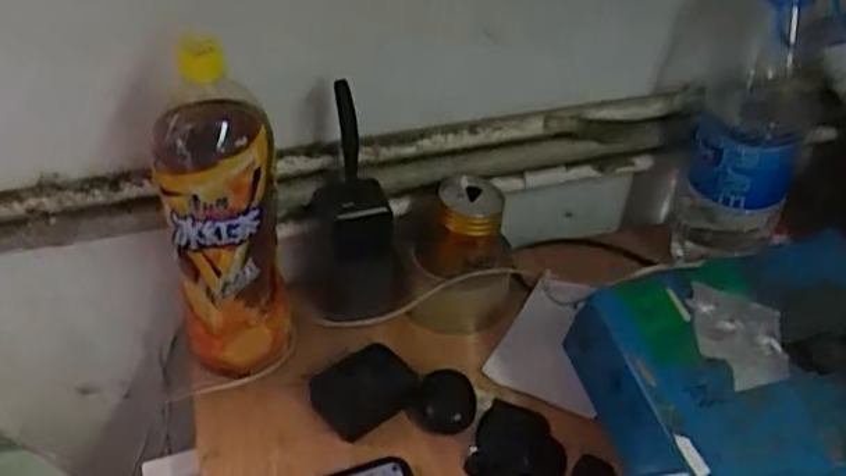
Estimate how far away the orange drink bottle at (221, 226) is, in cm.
66.6
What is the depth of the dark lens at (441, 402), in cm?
70.2
